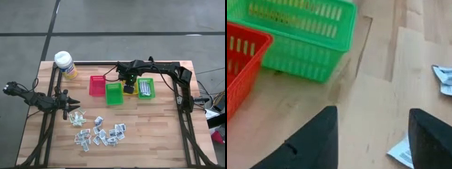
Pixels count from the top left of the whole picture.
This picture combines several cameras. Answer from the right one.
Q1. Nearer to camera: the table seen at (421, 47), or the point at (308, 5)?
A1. the point at (308, 5)

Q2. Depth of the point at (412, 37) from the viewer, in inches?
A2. approximately 18.5 inches

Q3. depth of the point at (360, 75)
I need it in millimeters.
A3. approximately 368 millimeters

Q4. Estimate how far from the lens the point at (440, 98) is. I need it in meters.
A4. approximately 0.367 meters

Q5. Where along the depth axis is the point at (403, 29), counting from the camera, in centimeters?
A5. approximately 48.8 centimeters

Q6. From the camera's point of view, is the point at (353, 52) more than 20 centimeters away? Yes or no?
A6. yes

